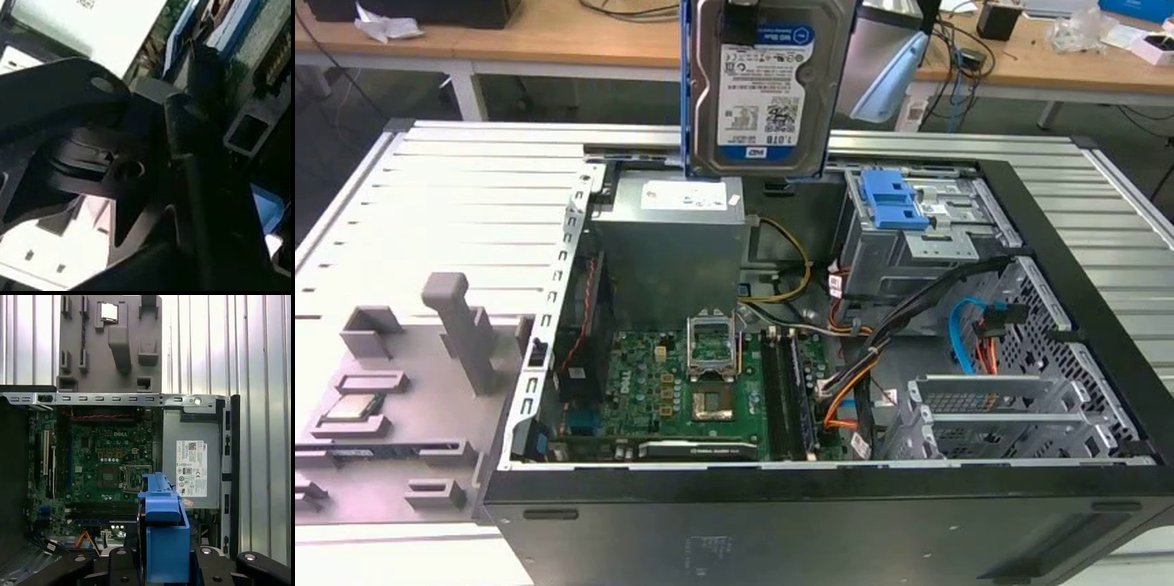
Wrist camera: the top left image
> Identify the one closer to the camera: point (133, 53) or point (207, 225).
Point (207, 225)
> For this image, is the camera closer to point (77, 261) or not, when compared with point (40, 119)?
Nope
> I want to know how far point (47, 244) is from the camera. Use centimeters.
66.1 cm
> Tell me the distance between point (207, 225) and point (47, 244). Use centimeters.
60.2 cm
